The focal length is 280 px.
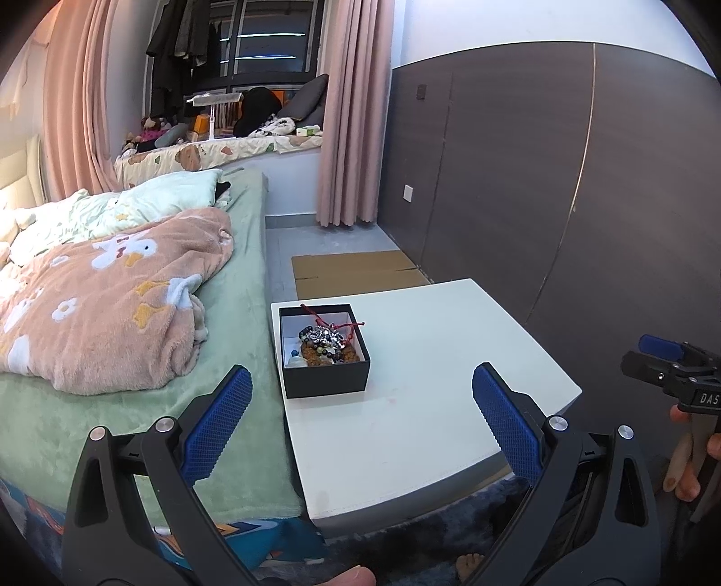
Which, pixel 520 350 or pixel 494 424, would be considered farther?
pixel 520 350

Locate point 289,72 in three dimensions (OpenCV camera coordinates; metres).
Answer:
(-0.690, -2.087, 2.002)

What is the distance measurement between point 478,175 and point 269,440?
1.133 metres

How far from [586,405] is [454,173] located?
1085 mm

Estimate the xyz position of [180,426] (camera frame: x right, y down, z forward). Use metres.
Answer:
(-0.056, 0.043, 0.065)

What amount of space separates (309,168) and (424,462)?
1847mm

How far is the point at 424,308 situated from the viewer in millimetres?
521

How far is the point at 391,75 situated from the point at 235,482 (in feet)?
7.002

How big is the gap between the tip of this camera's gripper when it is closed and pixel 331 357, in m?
0.236

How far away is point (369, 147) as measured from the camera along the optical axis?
1.669 m

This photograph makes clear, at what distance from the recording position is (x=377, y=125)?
5.198ft

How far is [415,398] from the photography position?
34.8cm

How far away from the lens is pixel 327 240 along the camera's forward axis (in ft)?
5.890

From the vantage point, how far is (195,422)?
0.068m

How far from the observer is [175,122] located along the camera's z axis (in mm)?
1823

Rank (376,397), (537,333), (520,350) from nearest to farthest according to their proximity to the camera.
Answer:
(376,397) < (520,350) < (537,333)

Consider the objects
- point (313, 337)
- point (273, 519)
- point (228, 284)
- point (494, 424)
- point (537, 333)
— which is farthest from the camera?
point (537, 333)

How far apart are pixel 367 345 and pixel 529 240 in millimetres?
723

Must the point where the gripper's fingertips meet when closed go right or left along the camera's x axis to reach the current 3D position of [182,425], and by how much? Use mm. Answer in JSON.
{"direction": "left", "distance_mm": 55}

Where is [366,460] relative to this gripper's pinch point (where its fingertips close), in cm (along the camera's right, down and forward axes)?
(0.7, 15.7, 13.8)

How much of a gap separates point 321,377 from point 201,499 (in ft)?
0.691

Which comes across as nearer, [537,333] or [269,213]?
[537,333]

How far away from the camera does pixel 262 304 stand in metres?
0.496

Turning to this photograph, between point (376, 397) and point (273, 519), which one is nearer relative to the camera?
point (273, 519)

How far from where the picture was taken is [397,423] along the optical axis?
0.313 m

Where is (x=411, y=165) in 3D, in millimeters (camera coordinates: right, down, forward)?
(297, -724, 1498)

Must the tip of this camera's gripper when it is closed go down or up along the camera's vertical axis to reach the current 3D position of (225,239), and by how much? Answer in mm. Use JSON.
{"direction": "up", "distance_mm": 164}
